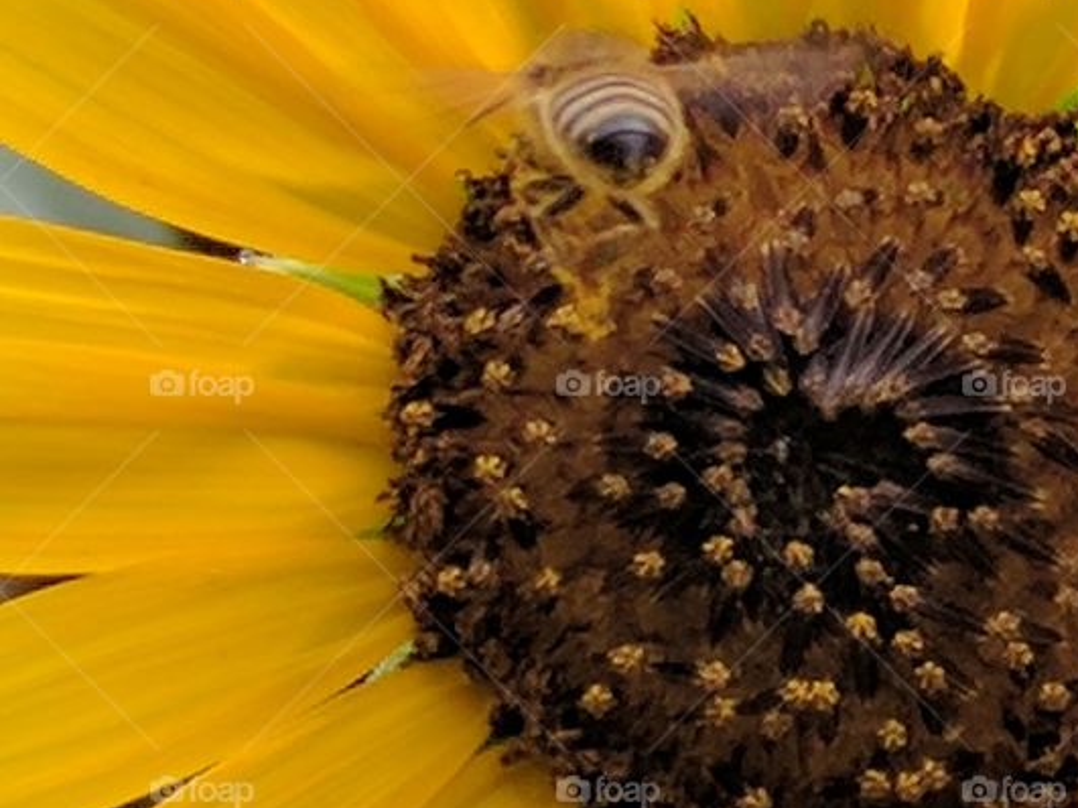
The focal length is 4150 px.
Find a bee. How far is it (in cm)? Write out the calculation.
Position in the image: (632, 137)
Edges: (518, 193), (841, 39)
Apparent size = sqrt((841 - 518)^2 + (193 - 39)^2) = 358 px
Physical size ≈ 1.6 cm
Depth = focal length * physical size / apparent size = 4150 * 1.6 / 358 = 18.5 cm
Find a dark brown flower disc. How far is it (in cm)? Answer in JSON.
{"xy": [817, 461], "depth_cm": 19.0}
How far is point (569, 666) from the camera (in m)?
0.189
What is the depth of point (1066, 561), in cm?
19.1
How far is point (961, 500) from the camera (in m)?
0.191
